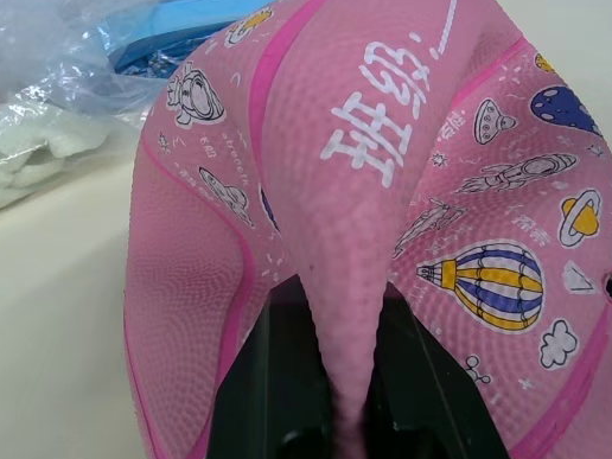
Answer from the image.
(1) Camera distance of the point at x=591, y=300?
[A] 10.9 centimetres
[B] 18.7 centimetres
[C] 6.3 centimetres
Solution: A
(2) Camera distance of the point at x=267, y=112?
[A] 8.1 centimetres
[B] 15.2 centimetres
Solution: A
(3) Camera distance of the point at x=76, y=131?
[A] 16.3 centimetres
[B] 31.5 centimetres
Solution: B
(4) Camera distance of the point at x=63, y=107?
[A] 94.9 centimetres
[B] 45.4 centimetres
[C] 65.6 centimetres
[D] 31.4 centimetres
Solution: D
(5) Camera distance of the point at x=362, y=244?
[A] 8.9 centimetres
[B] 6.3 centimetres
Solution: B
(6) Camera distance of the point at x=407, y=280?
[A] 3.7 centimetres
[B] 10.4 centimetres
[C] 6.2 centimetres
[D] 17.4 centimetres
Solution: B
